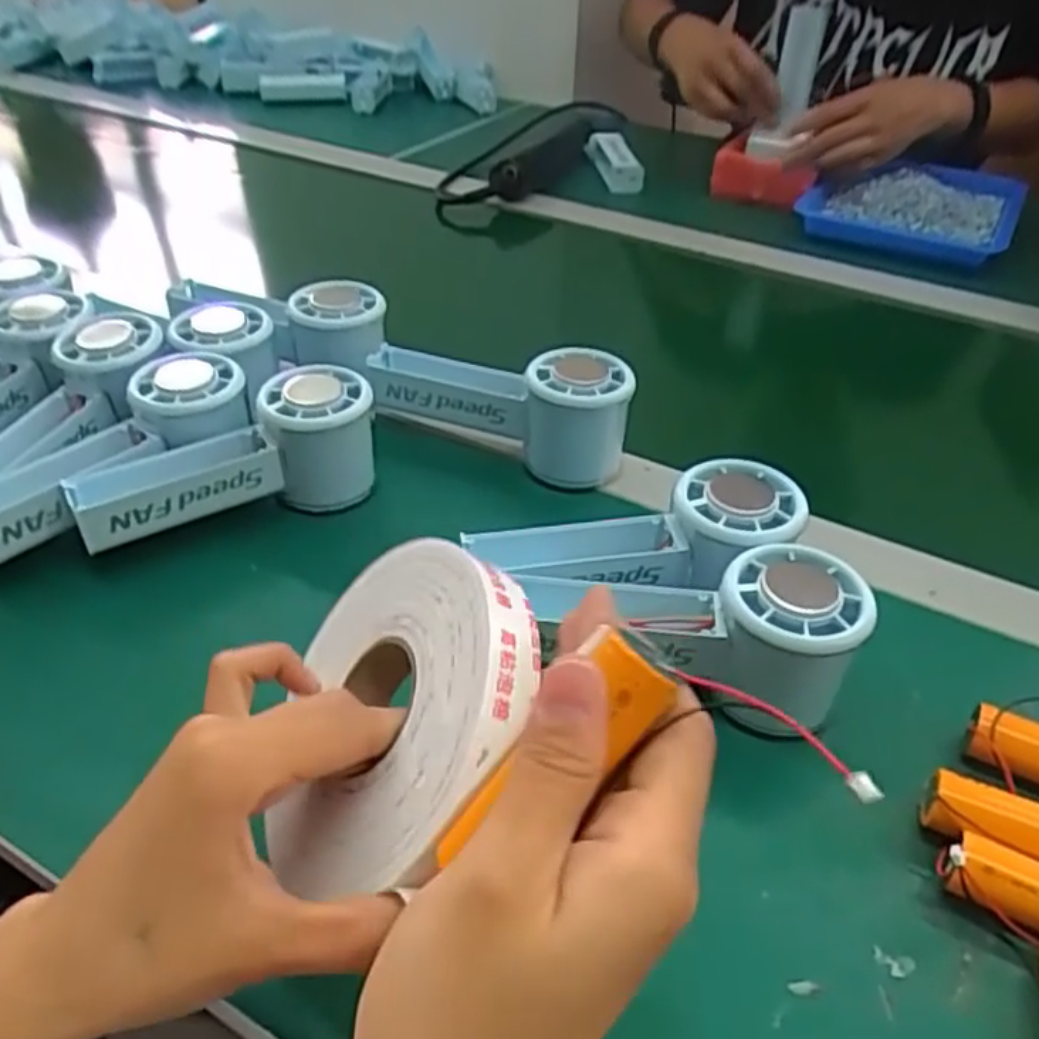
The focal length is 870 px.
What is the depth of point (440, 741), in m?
0.26
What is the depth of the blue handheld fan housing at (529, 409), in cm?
50.0
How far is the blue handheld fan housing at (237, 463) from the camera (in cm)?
44.2
